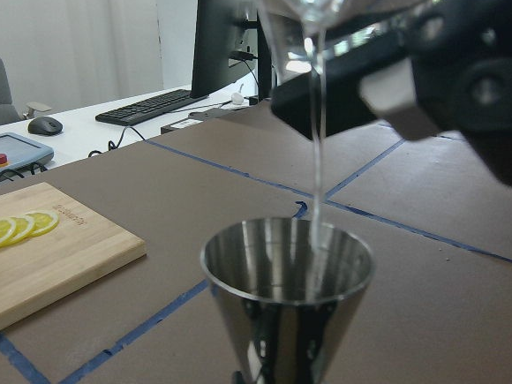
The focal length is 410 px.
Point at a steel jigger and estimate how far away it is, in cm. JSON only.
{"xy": [287, 293], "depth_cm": 18.7}
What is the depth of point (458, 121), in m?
0.079
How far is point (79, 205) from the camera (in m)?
0.526
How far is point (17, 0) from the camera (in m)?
2.302
